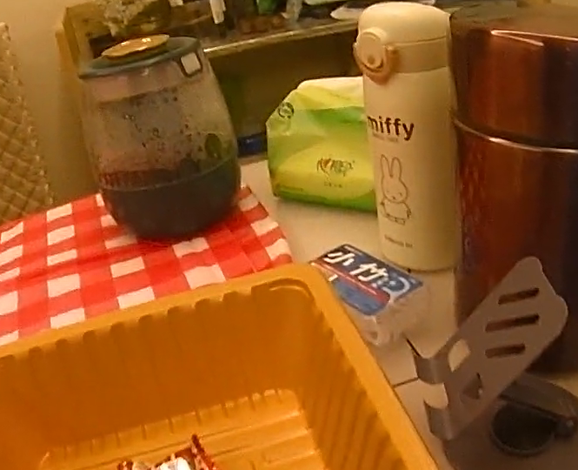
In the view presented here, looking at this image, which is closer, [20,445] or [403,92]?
[20,445]

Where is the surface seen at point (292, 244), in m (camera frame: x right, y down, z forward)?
(0.003, 0.007, 0.531)

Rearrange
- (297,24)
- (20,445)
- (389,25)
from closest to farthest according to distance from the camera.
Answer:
(20,445) → (389,25) → (297,24)

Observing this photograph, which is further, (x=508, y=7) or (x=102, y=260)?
(x=102, y=260)

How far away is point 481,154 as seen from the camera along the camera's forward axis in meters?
0.327

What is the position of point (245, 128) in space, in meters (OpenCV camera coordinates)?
(-0.096, -0.248, 1.490)

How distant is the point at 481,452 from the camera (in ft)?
1.023

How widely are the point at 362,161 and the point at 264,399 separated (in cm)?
25.0

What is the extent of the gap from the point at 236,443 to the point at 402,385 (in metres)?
0.102

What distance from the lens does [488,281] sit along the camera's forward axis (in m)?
0.360

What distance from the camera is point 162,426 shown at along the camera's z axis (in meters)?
0.355

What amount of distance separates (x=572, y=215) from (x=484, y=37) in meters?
0.098

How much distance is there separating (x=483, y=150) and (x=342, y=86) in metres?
0.261

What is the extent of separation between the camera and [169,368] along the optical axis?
35.4 centimetres

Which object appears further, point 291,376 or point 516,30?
point 291,376

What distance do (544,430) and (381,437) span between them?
0.116 metres

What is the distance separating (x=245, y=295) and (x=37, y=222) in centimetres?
37.6

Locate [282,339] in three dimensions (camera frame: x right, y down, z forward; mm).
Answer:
(-3, 59, 363)

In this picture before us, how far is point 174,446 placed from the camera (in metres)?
0.341

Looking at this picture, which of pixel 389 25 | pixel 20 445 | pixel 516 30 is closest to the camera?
pixel 516 30

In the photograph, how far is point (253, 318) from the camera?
1.180ft

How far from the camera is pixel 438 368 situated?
0.320 m

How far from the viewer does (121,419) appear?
352mm
